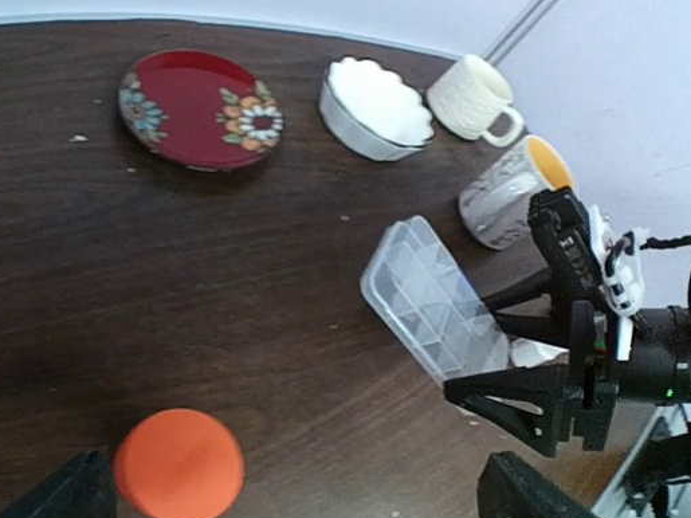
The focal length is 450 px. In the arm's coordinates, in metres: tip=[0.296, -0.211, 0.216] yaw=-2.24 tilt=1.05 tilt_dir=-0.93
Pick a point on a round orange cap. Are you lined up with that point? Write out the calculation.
Round orange cap: at (179, 463)
Spot straight below the gripper: (200, 491)
Gap right in the picture ≈ -0.010 m
Gap up in the picture ≈ 0.011 m
Picture right, in the arm's axes = (cos(yaw), sin(yaw)) = (cos(-2.24), sin(-2.24)) = (-0.620, -0.784)
Picture up, in the arm's axes = (-sin(yaw), cos(yaw)) = (0.784, -0.620)
Move = gap right · picture right + gap up · picture up = -0.010 · (-0.620, -0.784) + 0.011 · (0.784, -0.620) = (0.015, 0.001) m
Goal = tip + move = (0.296, -0.211) + (0.015, 0.001) = (0.311, -0.210) m
Length of the move = √(0.015² + 0.001²) = 0.015 m
Lined up (within 0.02 m)? 0.015 < 0.02, so yes
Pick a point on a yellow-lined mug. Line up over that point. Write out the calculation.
Yellow-lined mug: at (494, 203)
Spot straight below the gripper: (200, 491)
Gap right in the picture ≈ 0.275 m
Gap up in the picture ≈ 0.267 m
Picture right, in the arm's axes = (cos(yaw), sin(yaw)) = (cos(-2.24), sin(-2.24)) = (-0.620, -0.784)
Picture up, in the arm's axes = (-sin(yaw), cos(yaw)) = (0.784, -0.620)
Move = gap right · picture right + gap up · picture up = 0.275 · (-0.620, -0.784) + 0.267 · (0.784, -0.620) = (0.039, -0.381) m
Goal = tip + move = (0.296, -0.211) + (0.039, -0.381) = (0.335, -0.592) m
Length of the move = √(0.039² + (-0.381)²) = 0.383 m
Already lined up (within 0.02 m)? 0.383 ≥ 0.02, so no
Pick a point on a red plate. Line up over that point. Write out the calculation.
Red plate: at (193, 105)
Spot straight below the gripper: (200, 491)
Gap right in the picture ≈ -0.024 m
Gap up in the picture ≈ 0.329 m
Picture right, in the arm's axes = (cos(yaw), sin(yaw)) = (cos(-2.24), sin(-2.24)) = (-0.620, -0.784)
Picture up, in the arm's axes = (-sin(yaw), cos(yaw)) = (0.784, -0.620)
Move = gap right · picture right + gap up · picture up = -0.024 · (-0.620, -0.784) + 0.329 · (0.784, -0.620) = (0.273, -0.185) m
Goal = tip + move = (0.296, -0.211) + (0.273, -0.185) = (0.569, -0.396) m
Length of the move = √(0.273² + (-0.185)²) = 0.330 m
Already lined up (within 0.02 m)? 0.330 ≥ 0.02, so no
